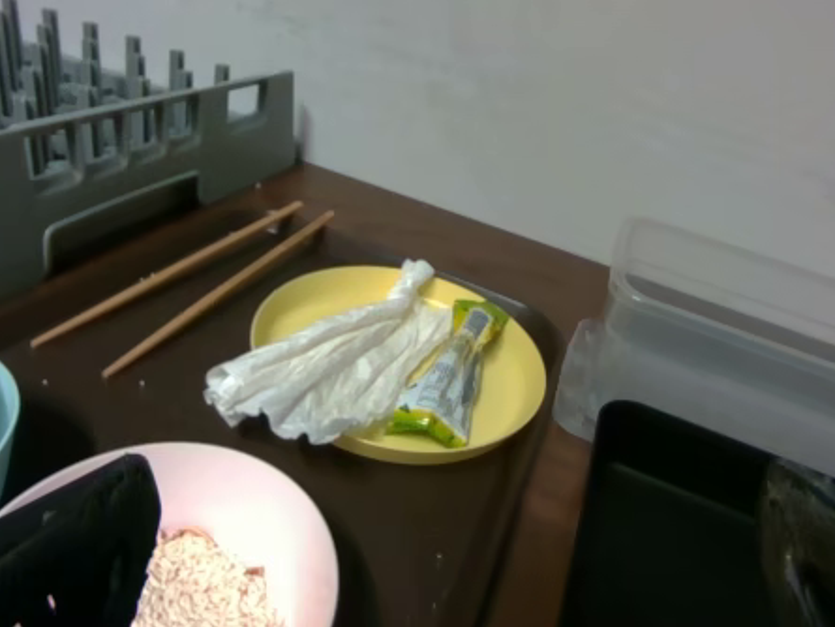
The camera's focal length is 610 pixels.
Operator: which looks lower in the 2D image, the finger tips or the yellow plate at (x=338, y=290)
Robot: the finger tips
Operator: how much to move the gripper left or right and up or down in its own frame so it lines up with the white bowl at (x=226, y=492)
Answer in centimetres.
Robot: left by 9.3, down by 11.0
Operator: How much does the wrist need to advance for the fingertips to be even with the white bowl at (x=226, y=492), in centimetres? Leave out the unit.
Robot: 12.2
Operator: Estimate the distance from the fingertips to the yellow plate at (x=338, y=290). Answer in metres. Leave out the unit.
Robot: 0.350
